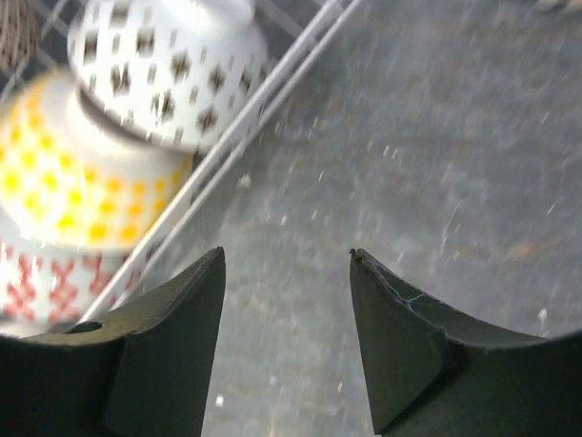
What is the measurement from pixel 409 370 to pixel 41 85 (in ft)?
0.700

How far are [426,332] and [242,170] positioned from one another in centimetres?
25.8

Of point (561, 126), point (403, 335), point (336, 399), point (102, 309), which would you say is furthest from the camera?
point (336, 399)

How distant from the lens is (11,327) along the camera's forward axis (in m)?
0.218

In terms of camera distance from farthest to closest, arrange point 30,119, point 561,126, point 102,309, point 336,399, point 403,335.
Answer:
point 336,399 > point 561,126 > point 102,309 > point 30,119 > point 403,335

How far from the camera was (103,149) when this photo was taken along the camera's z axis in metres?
0.184

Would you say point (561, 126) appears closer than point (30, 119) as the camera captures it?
No

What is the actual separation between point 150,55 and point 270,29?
0.153 meters

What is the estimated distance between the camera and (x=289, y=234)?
0.314 metres

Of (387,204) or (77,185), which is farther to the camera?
(387,204)

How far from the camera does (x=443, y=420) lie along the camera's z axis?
6.7 centimetres

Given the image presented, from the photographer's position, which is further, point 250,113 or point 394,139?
point 394,139

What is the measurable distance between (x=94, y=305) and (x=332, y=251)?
7.05 inches

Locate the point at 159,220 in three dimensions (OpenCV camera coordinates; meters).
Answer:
(-0.075, 0.001, 0.211)

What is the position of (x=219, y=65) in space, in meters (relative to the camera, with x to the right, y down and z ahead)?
(-0.036, -0.077, 0.186)

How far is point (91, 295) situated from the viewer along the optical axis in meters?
0.223

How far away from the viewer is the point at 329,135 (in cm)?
30.1

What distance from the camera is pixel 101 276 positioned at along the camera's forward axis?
0.221 meters

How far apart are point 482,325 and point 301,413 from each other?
0.299 meters

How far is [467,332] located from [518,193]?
267mm

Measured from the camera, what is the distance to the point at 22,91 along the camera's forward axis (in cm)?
18.9

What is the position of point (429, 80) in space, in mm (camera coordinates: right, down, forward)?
(107, -107, 287)

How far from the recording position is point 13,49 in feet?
0.779
